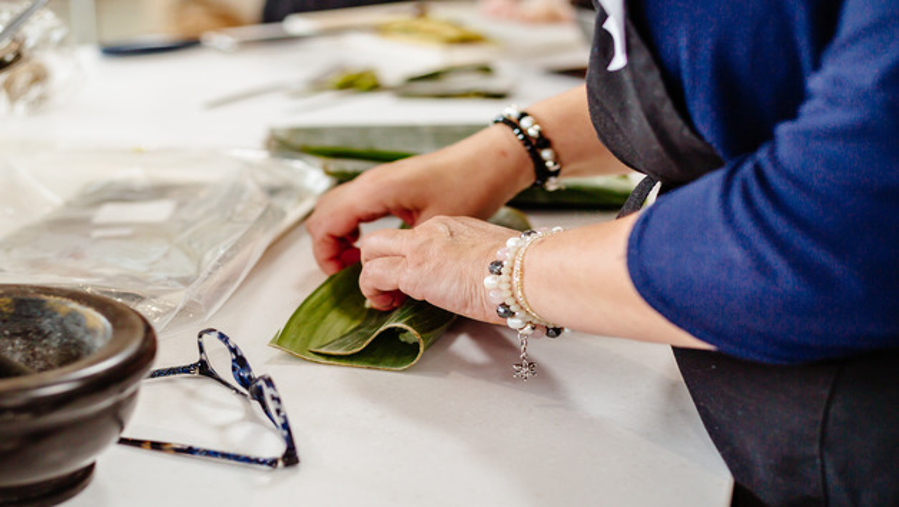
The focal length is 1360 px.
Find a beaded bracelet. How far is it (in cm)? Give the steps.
Pixel: (514, 295)
Edge pixels: (511, 238), (526, 380)
Size in pixels = sqrt((526 - 511)^2 + (380 - 238)^2) = 143 px
Real size ≈ 9.0 cm
Depth = focal length * real size / size in pixels = 1360 * 9.0 / 143 = 85.6 cm
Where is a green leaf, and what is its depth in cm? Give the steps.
Pixel: (364, 325)
Edge pixels: (278, 348), (527, 225)
Size in pixels = sqrt((527 - 278)^2 + (348 - 225)^2) = 278 px
Real size ≈ 19.1 cm
Depth = focal length * real size / size in pixels = 1360 * 19.1 / 278 = 93.4 cm
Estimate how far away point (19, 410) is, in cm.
67.6
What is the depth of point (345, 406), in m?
0.858
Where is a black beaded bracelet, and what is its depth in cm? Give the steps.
Pixel: (534, 146)
Edge pixels: (510, 106), (559, 188)
Size in pixels = sqrt((559 - 510)^2 + (188 - 106)^2) = 96 px
Real size ≈ 7.6 cm
Depth = focal length * real size / size in pixels = 1360 * 7.6 / 96 = 107.7 cm
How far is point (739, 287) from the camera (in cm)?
74.9
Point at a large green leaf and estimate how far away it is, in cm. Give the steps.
Pixel: (424, 139)
Edge pixels: (272, 131), (627, 196)
Size in pixels = sqrt((627 - 272)^2 + (196 - 131)^2) = 361 px
Real size ≈ 33.6 cm
Depth = focal length * real size / size in pixels = 1360 * 33.6 / 361 = 126.6 cm
